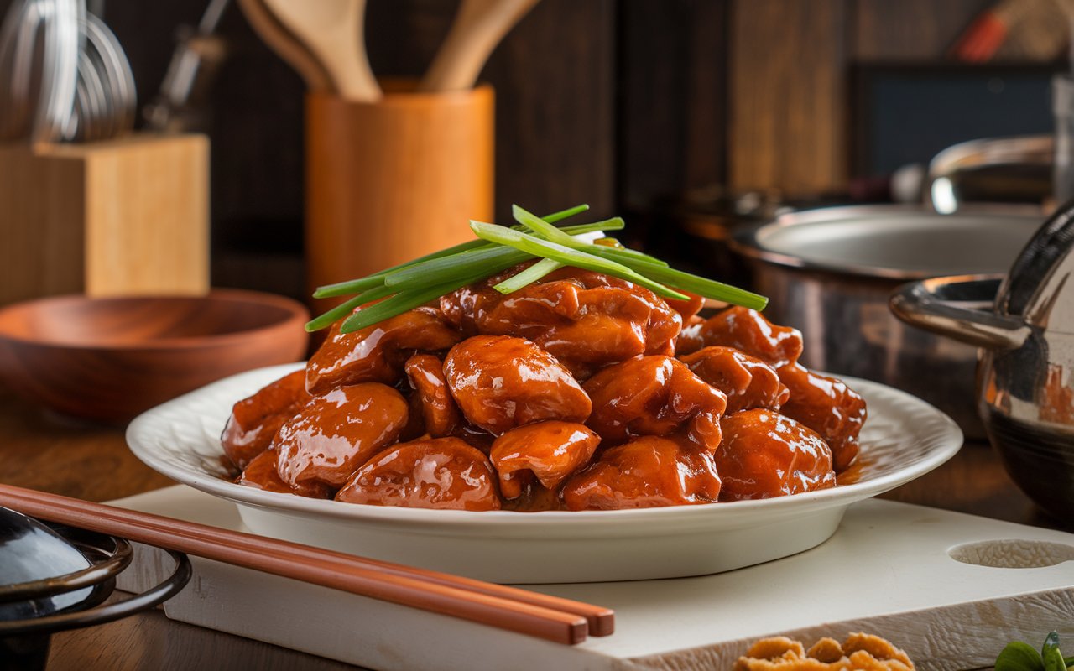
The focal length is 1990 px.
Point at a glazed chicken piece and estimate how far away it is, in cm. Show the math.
Location: (570, 318)
Opposite edges: (440, 303), (679, 329)
Size in pixels = √((679 − 440)² + (329 − 303)²) = 240 px
Real size ≈ 8.2 cm
Depth = focal length × real size / size in pixels = 1990 × 8.2 / 240 = 68.0 cm
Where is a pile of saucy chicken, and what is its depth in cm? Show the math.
Location: (549, 407)
Opposite edges: (232, 413), (860, 396)
Size in pixels = √((860 − 232)² + (413 − 396)²) = 628 px
Real size ≈ 21.2 cm
Depth = focal length × real size / size in pixels = 1990 × 21.2 / 628 = 67.2 cm
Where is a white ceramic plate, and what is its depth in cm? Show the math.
Location: (545, 532)
Opposite edges: (133, 448), (951, 455)
Size in pixels = √((951 − 133)² + (455 − 448)²) = 818 px
Real size ≈ 26.9 cm
Depth = focal length × real size / size in pixels = 1990 × 26.9 / 818 = 65.4 cm
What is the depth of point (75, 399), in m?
0.94
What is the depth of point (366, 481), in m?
0.65
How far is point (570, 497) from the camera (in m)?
0.65
